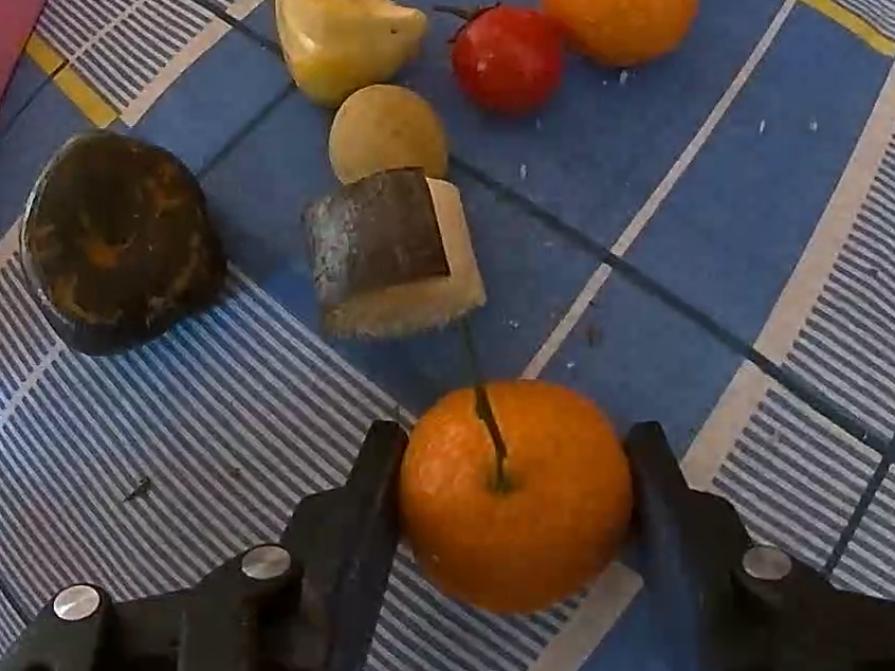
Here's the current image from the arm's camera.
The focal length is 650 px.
[request] I want to know how far the small round yellow fruit seen at (383, 130) is from the small red fruit seen at (507, 53). Round it. Tell me briefly.
[reply] I get 0.03 meters.
[request] Along the viewing direction, how far away is the orange seen at (518, 545)? Round it. Tell me briefly.
[reply] 0.09 meters from the camera.
[request] Width across the orange seen at (518, 545), please. Round it. Tell me briefly.
[reply] 0.04 meters
